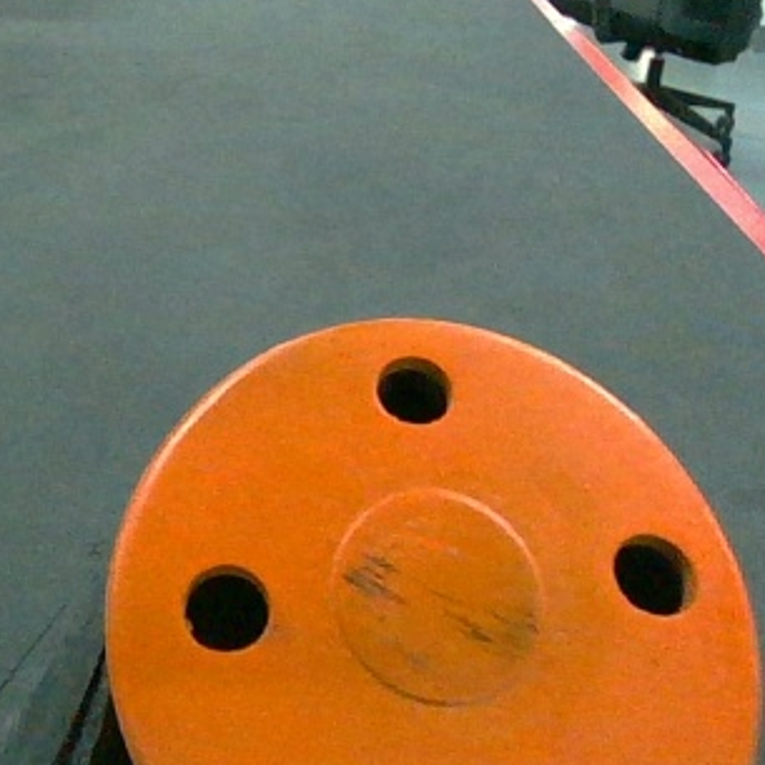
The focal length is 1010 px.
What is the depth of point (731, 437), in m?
0.495
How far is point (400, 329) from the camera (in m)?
0.075
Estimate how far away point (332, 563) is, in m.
0.069
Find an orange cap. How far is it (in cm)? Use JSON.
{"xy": [435, 615], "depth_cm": 6.8}
